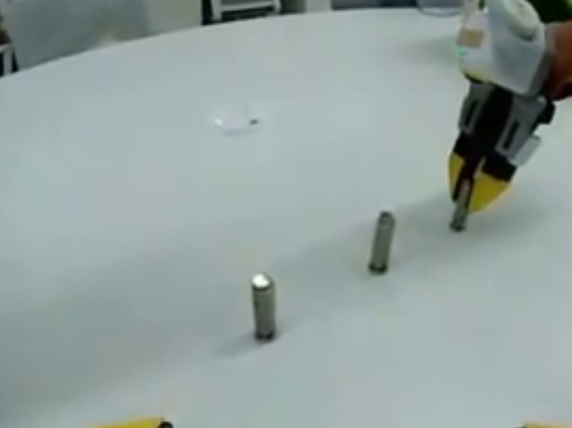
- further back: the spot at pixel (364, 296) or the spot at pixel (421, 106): the spot at pixel (421, 106)
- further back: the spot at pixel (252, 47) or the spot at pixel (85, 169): the spot at pixel (252, 47)
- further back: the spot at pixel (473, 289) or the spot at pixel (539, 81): the spot at pixel (473, 289)
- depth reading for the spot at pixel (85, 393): 278 millimeters
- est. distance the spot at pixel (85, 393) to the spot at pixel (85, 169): 316 millimeters
